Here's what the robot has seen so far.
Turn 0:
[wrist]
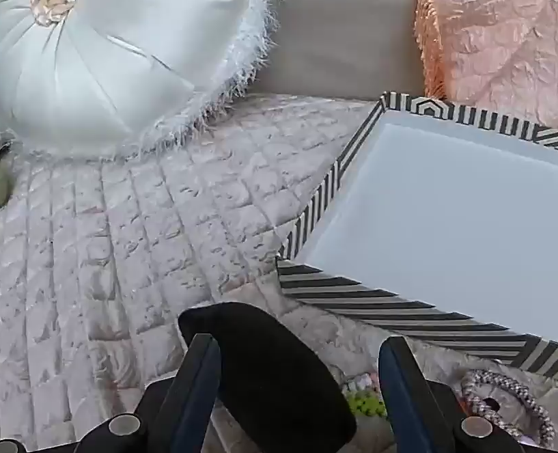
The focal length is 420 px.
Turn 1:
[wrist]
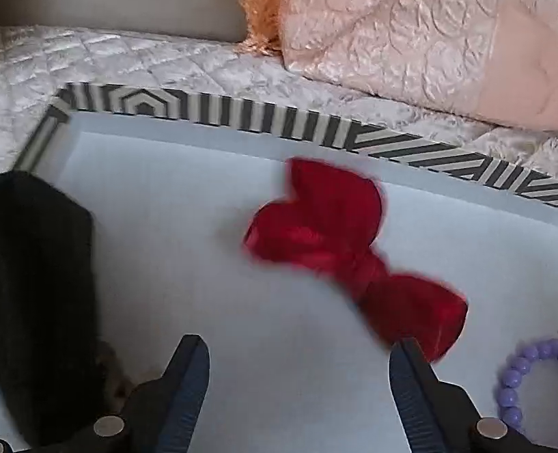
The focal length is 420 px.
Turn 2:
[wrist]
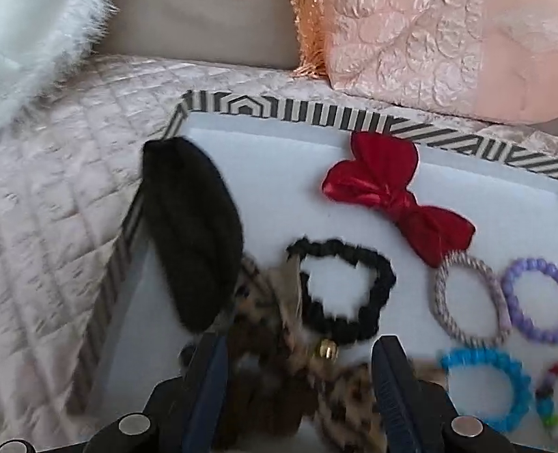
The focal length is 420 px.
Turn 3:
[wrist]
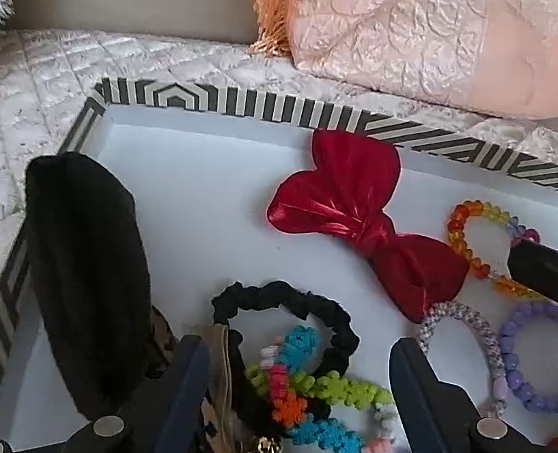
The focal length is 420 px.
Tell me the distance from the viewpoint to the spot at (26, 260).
About 15.5 cm.
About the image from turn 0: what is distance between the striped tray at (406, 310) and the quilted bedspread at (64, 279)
About 24.8 cm.
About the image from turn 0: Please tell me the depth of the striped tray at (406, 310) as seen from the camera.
About 21.2 cm.
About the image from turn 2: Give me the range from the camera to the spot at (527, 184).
About 30.4 cm.
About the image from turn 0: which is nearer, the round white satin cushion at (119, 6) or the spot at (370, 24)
The round white satin cushion at (119, 6).
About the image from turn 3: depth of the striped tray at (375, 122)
About 22.0 cm.
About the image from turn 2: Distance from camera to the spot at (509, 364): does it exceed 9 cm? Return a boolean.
True
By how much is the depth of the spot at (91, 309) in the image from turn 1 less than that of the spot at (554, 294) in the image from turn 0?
10.4 cm.
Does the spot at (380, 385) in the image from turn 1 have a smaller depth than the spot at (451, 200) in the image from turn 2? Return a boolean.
True
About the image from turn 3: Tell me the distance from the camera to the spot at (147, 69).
About 29.1 cm.
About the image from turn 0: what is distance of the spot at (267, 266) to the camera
About 29.0 cm.
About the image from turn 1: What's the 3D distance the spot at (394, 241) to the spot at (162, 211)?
About 11.1 cm.
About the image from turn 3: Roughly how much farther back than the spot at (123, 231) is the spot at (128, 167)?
About 6.6 cm.
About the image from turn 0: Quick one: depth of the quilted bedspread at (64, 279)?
About 29.5 cm.
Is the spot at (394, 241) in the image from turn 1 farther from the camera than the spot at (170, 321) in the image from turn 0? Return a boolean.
False
